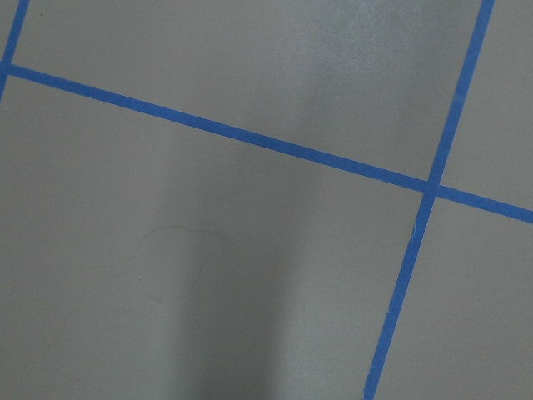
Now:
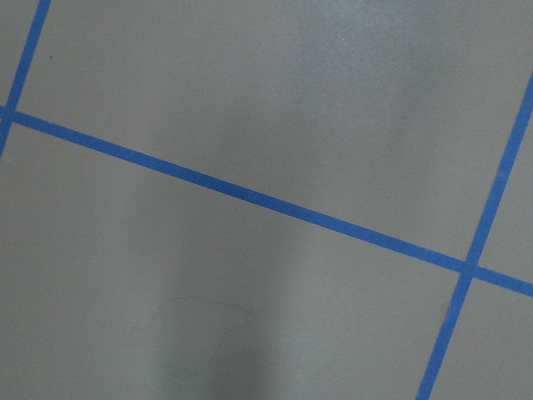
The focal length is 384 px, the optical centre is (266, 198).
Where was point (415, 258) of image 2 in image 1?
[381, 180]
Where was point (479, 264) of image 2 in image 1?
[441, 183]
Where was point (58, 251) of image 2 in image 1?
[52, 190]
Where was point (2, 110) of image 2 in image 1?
out of view
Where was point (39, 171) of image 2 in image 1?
[33, 117]
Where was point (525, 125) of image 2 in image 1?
[478, 50]
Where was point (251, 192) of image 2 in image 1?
[225, 127]
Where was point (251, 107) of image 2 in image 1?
[223, 48]
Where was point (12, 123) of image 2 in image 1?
[8, 75]
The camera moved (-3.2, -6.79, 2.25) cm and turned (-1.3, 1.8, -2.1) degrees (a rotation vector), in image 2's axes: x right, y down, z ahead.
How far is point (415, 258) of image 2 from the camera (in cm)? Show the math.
Match in image 1: (381, 180)
Lens distortion: small
With the camera's turn undone = (381, 180) rotated by (1.3, -1.8, 2.1) degrees = (369, 175)
Parallax in y = 175 - 258 = -83 px
Pixels from centre = 175 - 198 = -23 px
Depth = (focal length × move down - pixels from centre × move ahead) / parallax = (384 × (-6.79) - (-23) × 2.25) / (-83) = (-2607.36 - (-51.75)) / (-83) = -2555.61 / (-83) = 30.8 cm
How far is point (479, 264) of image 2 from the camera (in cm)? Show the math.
Match in image 1: (441, 183)
Lens distortion: small
With the camera's turn undone = (441, 183) rotated by (1.3, -1.8, 2.1) degrees = (427, 181)
Parallax in y = 181 - 264 = -83 px
Pixels from centre = 181 - 198 = -17 px
Depth = (focal length × move down - pixels from centre × move ahead) / parallax = (384 × (-6.79) - (-17) × 2.25) / (-83) = (-2607.36 - (-38.25)) / (-83) = -2569.11 / (-83) = 31.0 cm
